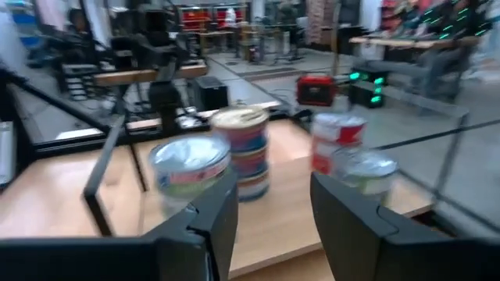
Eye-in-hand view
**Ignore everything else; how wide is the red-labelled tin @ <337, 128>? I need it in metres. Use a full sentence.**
In reality, the red-labelled tin @ <337, 128> is 0.08 metres wide.

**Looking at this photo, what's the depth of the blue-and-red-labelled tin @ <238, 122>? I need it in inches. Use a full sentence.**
The z-distance from the camera to the blue-and-red-labelled tin @ <238, 122> is 14 inches.

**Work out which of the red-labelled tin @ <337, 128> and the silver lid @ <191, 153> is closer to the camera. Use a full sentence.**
Between the silver lid @ <191, 153> and the red-labelled tin @ <337, 128>, the nearer to the camera turns out to be the silver lid.

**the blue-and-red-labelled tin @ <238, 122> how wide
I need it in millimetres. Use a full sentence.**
The true width of the blue-and-red-labelled tin @ <238, 122> is 77 millimetres.

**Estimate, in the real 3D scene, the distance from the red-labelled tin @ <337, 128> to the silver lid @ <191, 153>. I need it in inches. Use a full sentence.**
The estimated distance from the silver lid @ <191, 153> to the red-labelled tin @ <337, 128> is 10 inches.

